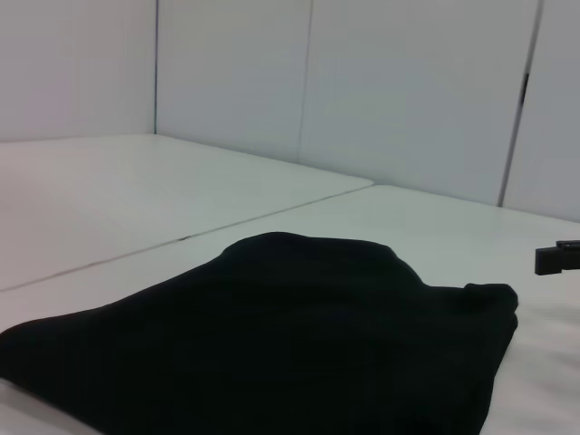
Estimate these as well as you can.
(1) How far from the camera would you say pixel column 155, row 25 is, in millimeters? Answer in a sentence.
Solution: The z-distance from the camera to pixel column 155, row 25 is 1115mm.
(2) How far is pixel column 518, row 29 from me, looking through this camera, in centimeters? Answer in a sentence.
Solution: Relative to the camera, pixel column 518, row 29 sits at a depth of 75.6cm.
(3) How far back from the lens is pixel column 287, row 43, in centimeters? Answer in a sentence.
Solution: Measured from the camera, pixel column 287, row 43 is 96.0cm away.
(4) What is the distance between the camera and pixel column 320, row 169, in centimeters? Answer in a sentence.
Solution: From the lens, pixel column 320, row 169 is about 97.1cm away.
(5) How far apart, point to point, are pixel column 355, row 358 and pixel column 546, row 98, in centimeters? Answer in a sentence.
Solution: Measured point to point, pixel column 355, row 358 and pixel column 546, row 98 are 57.0cm apart.
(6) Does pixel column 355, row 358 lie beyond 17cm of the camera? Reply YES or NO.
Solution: YES
